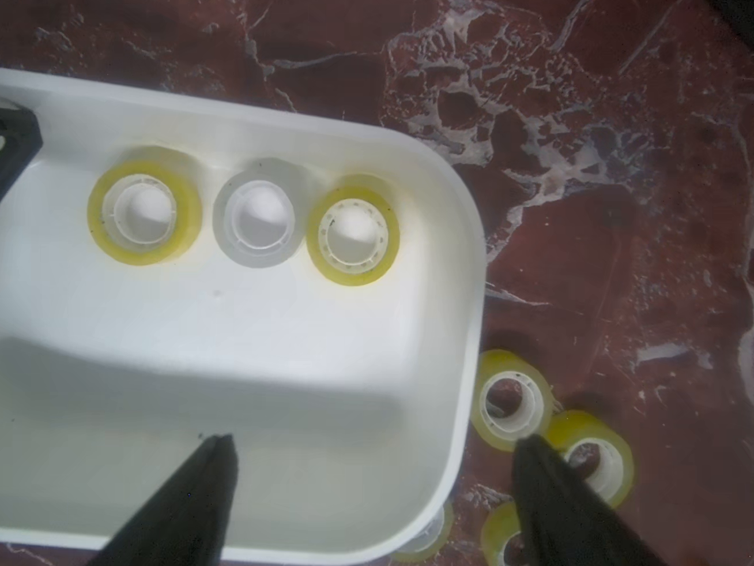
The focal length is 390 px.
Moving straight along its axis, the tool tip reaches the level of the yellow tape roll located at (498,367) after 9.6 cm.
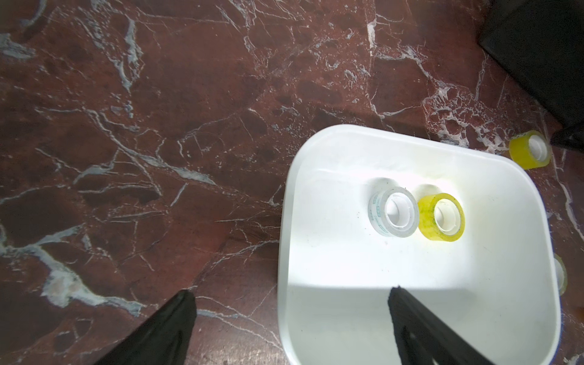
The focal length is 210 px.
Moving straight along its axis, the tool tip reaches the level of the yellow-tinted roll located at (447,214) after 13.0 cm.
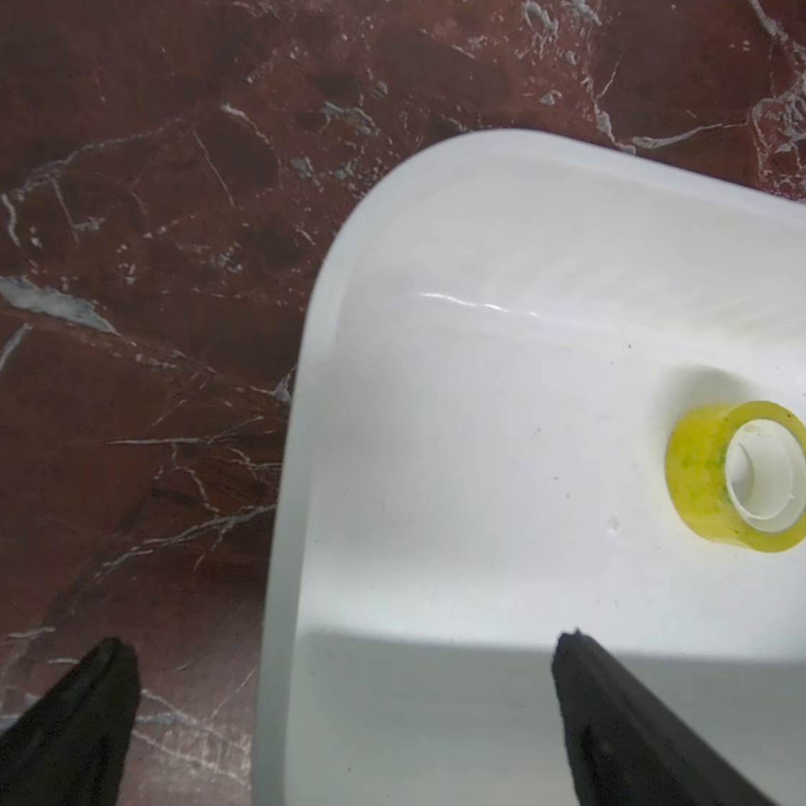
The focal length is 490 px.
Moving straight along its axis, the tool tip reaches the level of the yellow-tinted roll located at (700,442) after 8.1 cm.
